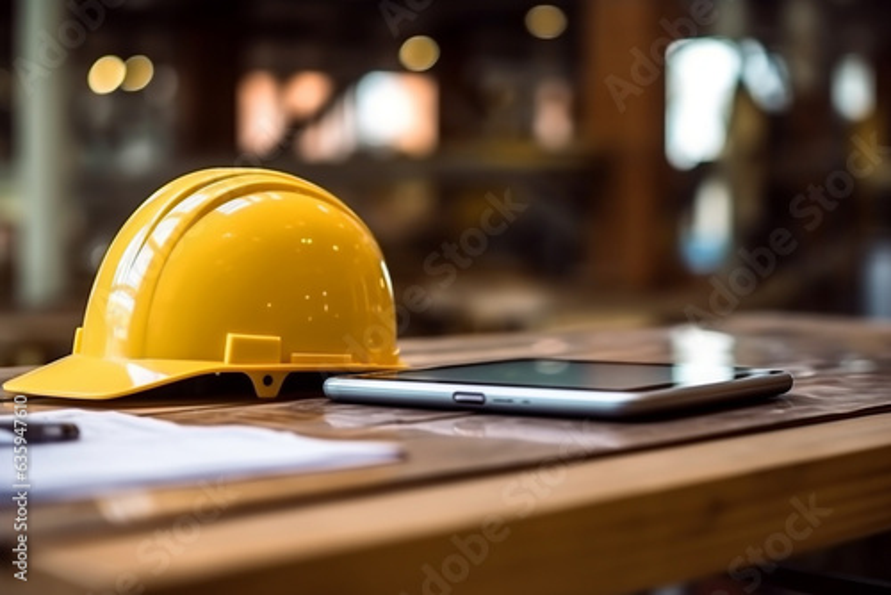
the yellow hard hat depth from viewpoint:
1.36 m
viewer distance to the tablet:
1.22 m
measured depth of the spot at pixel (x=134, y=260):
1.37 m
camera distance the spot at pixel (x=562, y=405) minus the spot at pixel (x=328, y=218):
-0.22 m
